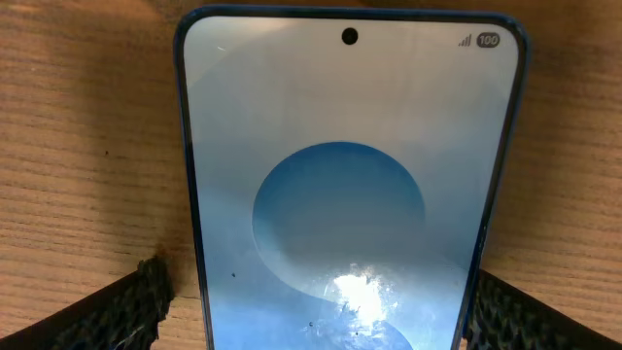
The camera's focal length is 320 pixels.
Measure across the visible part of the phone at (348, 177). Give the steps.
Physical size ≈ 7.6 cm
Edge pixels: (188, 177), (499, 177)
Apparent size = 499 - 188 = 311 px
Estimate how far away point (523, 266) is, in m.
0.093
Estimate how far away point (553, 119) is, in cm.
7.8
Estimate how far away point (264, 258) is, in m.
0.084
